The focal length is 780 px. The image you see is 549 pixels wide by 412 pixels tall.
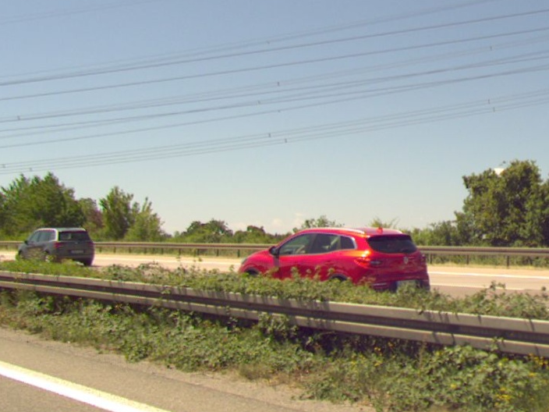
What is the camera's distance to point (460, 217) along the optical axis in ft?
115

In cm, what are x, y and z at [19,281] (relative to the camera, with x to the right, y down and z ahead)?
(-450, 134, 1542)

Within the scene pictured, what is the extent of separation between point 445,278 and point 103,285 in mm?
5266

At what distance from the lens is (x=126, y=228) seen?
2535 inches

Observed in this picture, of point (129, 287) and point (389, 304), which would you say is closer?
point (389, 304)

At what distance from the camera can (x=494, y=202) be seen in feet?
109

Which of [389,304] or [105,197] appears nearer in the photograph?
[389,304]

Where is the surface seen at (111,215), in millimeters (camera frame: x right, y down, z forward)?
(-12209, 762, 64442)

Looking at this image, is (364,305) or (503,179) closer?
(364,305)

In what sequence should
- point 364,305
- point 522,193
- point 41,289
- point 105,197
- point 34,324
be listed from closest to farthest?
point 364,305 → point 34,324 → point 41,289 → point 522,193 → point 105,197

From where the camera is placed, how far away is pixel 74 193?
83076 mm

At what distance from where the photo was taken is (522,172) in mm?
32652

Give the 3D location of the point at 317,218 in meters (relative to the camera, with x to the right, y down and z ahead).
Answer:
(2.43, 0.67, 43.69)

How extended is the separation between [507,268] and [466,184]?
2426 centimetres

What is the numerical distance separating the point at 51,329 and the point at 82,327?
41cm

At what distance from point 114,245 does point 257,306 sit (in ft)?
79.5

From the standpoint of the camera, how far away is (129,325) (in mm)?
11855

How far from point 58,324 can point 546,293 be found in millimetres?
8665

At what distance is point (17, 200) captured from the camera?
85.4 meters

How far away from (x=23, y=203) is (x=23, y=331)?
75.3 metres

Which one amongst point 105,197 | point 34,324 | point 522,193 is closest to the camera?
point 34,324

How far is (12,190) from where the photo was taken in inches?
3405

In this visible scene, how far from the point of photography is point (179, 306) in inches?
431
